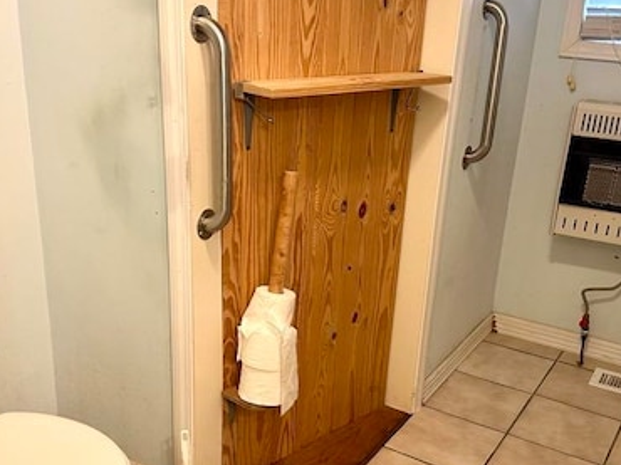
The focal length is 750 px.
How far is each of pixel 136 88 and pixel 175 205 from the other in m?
0.28

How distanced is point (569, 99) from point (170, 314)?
183 centimetres

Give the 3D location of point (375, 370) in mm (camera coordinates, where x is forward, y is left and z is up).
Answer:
(2557, -224, -478)

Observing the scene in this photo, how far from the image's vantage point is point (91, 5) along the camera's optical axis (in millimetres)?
1711

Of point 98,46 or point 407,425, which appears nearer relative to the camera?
point 98,46

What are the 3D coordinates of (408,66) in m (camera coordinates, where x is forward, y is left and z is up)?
(2.25, -0.29, 0.49)

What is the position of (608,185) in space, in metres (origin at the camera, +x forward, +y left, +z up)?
(2.78, -1.10, 0.17)

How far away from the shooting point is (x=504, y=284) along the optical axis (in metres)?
3.20

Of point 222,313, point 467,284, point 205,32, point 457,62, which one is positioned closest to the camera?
point 205,32

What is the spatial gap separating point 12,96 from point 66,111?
5.7 inches

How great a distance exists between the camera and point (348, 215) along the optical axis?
7.24 ft

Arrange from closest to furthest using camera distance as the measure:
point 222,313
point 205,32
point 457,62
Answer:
point 205,32
point 222,313
point 457,62

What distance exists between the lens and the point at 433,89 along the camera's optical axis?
2.28 meters

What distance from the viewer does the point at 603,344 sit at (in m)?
3.04

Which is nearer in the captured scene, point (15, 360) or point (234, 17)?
point (234, 17)

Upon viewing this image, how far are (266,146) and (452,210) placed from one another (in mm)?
885

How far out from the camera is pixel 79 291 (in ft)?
6.52

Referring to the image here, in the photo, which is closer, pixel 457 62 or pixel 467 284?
pixel 457 62

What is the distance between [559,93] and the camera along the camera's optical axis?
289 cm

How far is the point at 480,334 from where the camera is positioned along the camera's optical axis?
3.16 meters

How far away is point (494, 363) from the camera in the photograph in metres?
2.99

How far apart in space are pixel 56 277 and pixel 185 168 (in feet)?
1.94

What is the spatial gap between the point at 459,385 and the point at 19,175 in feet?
5.71
